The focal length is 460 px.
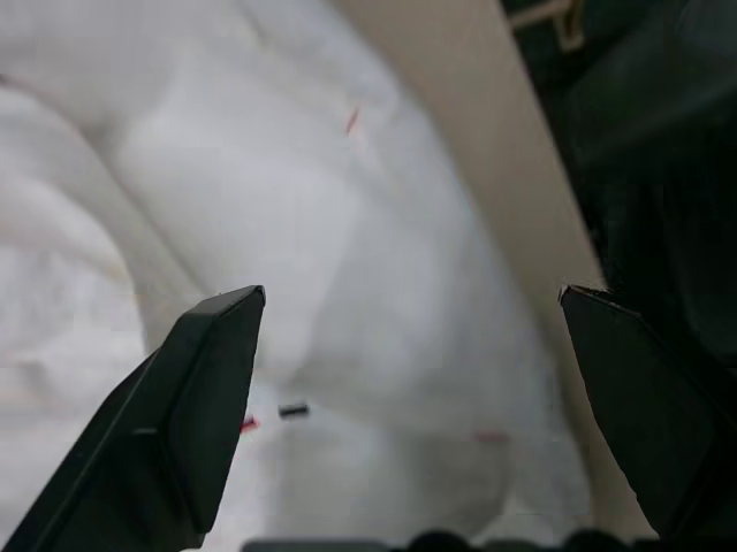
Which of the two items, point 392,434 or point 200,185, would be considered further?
point 200,185

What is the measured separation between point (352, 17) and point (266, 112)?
4.6 centimetres

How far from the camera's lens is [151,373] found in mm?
67

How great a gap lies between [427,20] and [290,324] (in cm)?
11.3

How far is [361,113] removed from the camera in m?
0.152

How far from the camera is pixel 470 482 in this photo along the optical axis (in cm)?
11.8

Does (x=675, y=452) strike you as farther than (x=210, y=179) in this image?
No

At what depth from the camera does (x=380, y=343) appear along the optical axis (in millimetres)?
134

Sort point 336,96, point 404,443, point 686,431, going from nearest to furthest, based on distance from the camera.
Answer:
1. point 686,431
2. point 404,443
3. point 336,96

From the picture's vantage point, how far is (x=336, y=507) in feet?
0.411

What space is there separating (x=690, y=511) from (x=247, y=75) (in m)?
0.178

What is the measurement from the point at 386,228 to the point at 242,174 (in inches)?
2.30

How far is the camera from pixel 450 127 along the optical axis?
142 millimetres

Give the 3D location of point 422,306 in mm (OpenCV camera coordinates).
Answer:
(16, 8, 133)

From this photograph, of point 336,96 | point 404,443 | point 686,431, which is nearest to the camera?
point 686,431

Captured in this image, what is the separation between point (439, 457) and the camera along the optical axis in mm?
121

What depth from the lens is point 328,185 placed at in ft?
0.494

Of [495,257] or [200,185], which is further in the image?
[200,185]

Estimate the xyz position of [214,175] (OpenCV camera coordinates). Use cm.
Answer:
(-5.6, -3.8, 16.4)

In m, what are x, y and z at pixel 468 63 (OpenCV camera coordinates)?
(0.033, -0.070, 0.145)

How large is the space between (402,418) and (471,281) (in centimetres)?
4.4

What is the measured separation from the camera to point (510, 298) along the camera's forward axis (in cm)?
12.6

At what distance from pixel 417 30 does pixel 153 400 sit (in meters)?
0.144
